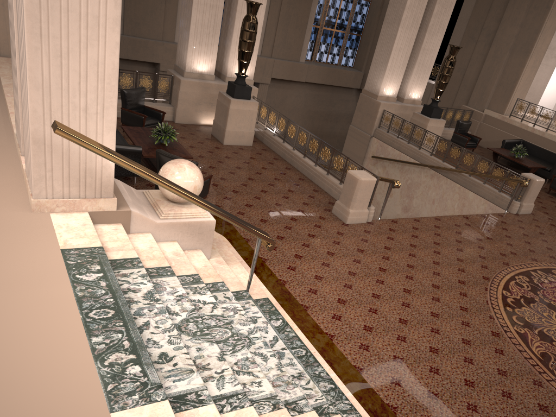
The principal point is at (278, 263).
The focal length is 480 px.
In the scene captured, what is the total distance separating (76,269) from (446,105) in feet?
55.4

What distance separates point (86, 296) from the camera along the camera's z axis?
349 cm

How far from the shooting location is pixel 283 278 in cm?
614

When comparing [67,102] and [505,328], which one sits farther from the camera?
[505,328]

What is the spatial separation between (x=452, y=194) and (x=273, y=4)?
10.8 metres

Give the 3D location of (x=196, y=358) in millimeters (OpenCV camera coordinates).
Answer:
(-603, 708, 3556)

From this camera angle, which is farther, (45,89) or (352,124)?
(352,124)

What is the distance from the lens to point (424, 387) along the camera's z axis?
4903 millimetres

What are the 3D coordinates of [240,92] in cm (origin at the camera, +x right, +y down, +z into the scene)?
(-79, -359, 1003)

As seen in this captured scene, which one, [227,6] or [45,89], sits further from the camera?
[227,6]

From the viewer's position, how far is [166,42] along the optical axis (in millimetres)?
16398

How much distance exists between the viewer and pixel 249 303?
500 centimetres

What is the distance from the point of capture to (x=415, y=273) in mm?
7045

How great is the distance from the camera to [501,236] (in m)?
9.14

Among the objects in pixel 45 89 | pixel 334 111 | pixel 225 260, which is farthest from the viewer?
pixel 334 111

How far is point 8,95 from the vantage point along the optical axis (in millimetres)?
6620

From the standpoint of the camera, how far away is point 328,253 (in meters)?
7.01

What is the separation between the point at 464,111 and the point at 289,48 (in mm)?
7287

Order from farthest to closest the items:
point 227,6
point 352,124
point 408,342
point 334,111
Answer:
point 334,111 → point 352,124 → point 227,6 → point 408,342

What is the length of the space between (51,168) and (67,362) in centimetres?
208

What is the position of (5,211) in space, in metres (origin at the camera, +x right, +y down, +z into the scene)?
(-2.42, -0.46, 4.25)

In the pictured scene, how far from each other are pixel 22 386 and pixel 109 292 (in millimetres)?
1020

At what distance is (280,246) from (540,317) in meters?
3.79
